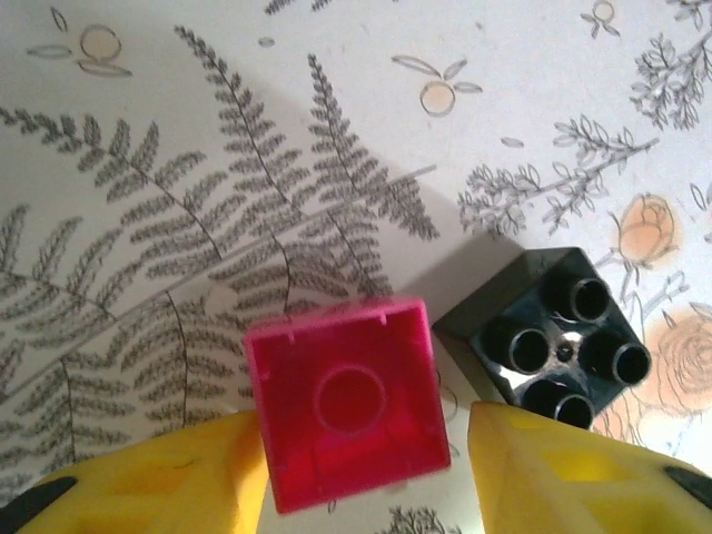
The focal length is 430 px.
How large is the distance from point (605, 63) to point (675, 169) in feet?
0.112

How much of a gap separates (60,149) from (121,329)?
1.52 inches

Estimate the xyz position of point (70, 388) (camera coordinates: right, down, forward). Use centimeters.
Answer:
(-5.9, 2.5, 8.7)

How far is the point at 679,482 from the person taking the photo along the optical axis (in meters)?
0.059

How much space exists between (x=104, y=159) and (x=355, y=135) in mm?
53

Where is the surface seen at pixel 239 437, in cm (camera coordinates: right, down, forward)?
(-2.2, 3.1, 7.8)

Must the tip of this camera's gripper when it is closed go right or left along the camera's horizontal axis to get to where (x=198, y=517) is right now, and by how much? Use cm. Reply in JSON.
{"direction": "left", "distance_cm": 2.4}

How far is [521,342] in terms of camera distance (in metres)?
0.088

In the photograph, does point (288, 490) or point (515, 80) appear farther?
point (515, 80)

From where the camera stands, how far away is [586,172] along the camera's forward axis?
4.32 inches

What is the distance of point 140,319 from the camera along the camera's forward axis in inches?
3.54

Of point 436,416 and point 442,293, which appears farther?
point 442,293

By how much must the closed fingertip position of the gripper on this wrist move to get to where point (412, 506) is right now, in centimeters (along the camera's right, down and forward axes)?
(1.0, 2.2, 0.7)

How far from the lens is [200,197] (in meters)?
0.092

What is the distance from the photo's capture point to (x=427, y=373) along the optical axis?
7.7 centimetres

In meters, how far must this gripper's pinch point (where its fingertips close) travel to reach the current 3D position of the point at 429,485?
0.024

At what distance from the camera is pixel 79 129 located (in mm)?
88

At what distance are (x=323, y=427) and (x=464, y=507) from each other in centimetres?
5.1

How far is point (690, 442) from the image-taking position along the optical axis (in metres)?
0.116

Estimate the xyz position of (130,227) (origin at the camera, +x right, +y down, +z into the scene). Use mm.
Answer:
(-48, -8, 90)

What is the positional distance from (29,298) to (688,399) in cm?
16.0

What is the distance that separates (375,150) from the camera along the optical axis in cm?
9.9

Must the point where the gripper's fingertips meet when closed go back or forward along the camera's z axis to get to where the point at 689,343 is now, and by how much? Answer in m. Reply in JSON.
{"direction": "forward", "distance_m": 0.022}

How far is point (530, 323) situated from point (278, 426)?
0.053 meters

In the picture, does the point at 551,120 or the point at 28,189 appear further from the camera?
the point at 551,120
